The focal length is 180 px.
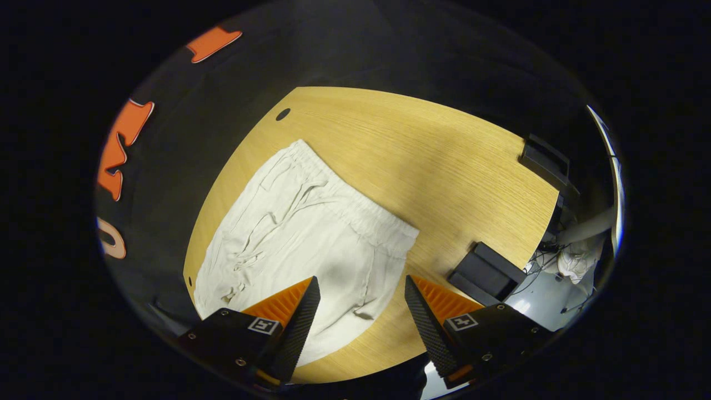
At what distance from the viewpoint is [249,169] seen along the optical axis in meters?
0.418

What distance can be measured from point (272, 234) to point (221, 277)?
0.239 metres

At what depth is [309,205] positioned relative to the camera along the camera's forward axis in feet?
0.881

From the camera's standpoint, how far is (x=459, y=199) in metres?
0.181

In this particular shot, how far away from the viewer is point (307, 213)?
26.5cm

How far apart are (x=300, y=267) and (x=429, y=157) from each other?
0.240 metres

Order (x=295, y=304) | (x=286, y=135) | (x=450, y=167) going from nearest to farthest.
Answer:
1. (x=295, y=304)
2. (x=450, y=167)
3. (x=286, y=135)

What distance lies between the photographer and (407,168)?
0.220m

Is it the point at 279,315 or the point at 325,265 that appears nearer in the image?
the point at 279,315

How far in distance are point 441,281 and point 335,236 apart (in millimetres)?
142

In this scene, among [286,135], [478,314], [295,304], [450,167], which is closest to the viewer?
[478,314]

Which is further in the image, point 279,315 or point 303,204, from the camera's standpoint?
point 303,204

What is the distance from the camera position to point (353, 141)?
0.906 ft

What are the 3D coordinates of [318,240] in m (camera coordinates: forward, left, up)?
(0.242, 0.045, -0.036)

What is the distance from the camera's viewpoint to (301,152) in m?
0.317

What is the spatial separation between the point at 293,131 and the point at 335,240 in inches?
12.83

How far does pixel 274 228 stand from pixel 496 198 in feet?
1.066

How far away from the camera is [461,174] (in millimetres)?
185

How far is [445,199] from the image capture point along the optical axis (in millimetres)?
188

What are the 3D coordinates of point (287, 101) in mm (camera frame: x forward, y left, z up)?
(484, 222, 454)

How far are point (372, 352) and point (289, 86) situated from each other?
0.856m

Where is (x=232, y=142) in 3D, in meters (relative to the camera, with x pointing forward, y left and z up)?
(0.515, 0.439, 0.312)

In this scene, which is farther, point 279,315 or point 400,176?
point 400,176
